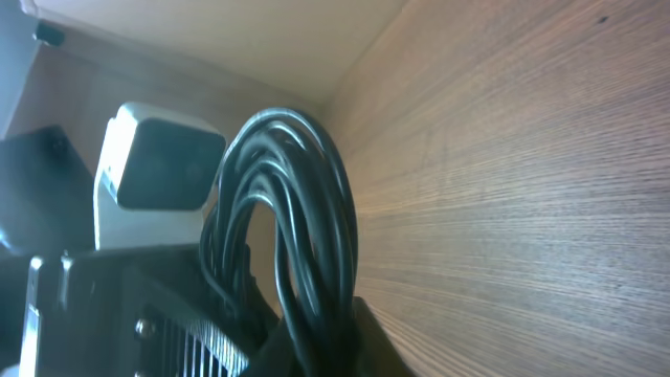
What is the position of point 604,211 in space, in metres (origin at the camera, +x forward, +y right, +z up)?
(0.196, 0.159, -0.014)

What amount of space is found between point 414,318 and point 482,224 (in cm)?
12.0

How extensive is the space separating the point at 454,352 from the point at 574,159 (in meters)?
0.17

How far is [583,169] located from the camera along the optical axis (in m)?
0.21

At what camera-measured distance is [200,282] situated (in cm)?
13.1

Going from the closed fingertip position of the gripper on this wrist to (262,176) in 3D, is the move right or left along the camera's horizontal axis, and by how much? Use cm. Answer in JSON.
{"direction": "left", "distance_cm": 1.9}

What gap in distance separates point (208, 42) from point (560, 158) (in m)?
0.83

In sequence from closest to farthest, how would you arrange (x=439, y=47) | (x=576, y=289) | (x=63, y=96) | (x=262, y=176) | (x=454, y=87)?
(x=262, y=176) < (x=576, y=289) < (x=454, y=87) < (x=439, y=47) < (x=63, y=96)

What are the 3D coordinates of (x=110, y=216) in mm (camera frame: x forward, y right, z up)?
(142, -93, -12)

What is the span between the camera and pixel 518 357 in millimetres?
222

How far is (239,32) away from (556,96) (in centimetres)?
71.4

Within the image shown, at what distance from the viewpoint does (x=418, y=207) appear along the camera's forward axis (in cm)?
38.2

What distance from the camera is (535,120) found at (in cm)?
26.0

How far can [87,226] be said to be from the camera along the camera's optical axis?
18.9 centimetres

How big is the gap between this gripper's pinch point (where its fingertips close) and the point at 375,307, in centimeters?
34.0

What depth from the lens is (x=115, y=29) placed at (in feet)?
2.83

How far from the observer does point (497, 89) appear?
0.31 metres

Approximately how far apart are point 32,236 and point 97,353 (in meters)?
0.09

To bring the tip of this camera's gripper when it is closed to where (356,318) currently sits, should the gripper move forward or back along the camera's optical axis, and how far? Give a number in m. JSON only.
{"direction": "back", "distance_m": 0.019}

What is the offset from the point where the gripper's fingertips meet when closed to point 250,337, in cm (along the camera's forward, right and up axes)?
(1.8, -2.7, -1.5)

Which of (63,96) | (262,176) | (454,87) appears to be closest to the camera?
(262,176)

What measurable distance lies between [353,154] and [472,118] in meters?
0.32

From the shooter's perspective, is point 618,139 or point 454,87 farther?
point 454,87

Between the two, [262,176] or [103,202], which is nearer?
[262,176]

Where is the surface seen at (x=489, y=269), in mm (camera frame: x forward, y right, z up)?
(265, 124, -64)

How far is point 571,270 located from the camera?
205 mm

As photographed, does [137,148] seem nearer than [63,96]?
Yes
